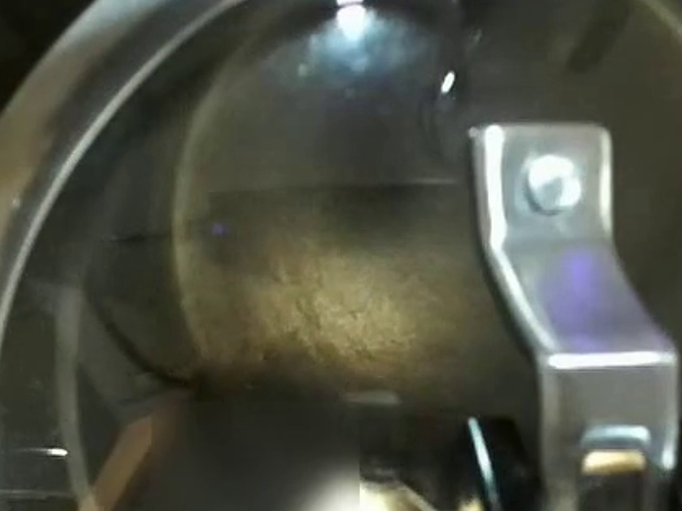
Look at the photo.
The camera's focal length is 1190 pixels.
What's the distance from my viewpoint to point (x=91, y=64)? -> 0.172 meters
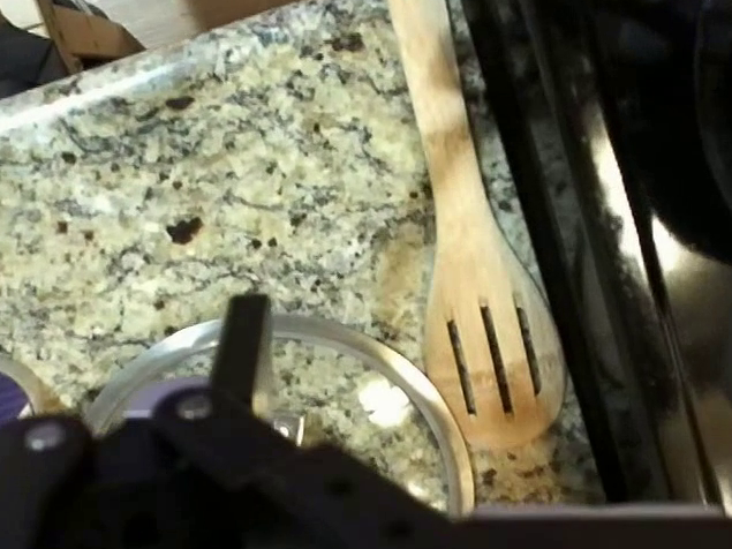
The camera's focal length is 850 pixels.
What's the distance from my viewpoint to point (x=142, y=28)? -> 1.146 meters
